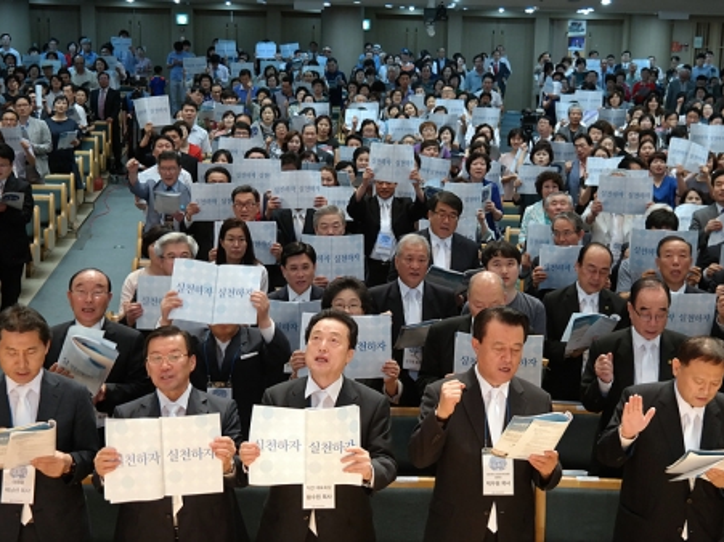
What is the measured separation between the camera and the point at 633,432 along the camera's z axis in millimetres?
3854

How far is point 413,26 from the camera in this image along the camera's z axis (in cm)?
2774

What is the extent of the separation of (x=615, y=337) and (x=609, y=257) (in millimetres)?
1016

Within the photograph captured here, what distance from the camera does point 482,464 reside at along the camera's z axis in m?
3.93

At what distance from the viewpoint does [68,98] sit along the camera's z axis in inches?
562

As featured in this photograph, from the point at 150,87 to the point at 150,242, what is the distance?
43.4 ft

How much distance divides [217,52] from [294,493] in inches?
811

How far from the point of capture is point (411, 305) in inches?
233

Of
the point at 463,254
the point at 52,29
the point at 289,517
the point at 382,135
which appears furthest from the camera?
the point at 52,29

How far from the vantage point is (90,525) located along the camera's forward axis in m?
4.49

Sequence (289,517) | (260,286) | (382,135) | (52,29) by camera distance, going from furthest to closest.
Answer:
1. (52,29)
2. (382,135)
3. (260,286)
4. (289,517)

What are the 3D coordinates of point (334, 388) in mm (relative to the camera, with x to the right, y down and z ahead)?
(-101, 440, 3997)

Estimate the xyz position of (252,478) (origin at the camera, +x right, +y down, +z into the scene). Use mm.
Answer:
(-370, 705, 3640)

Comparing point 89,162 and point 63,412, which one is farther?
point 89,162

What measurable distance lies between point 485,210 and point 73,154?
6067 mm

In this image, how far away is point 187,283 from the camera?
4992 millimetres

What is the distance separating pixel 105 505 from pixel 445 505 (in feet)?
4.82

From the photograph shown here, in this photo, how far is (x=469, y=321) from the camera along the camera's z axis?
5088 mm

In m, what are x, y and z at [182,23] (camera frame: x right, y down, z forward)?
(-4.48, -6.19, 26.85)

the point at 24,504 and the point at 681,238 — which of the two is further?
the point at 681,238

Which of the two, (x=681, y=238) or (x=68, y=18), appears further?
(x=68, y=18)

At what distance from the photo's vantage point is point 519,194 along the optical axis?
33.8ft

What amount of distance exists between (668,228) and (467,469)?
12.0 ft
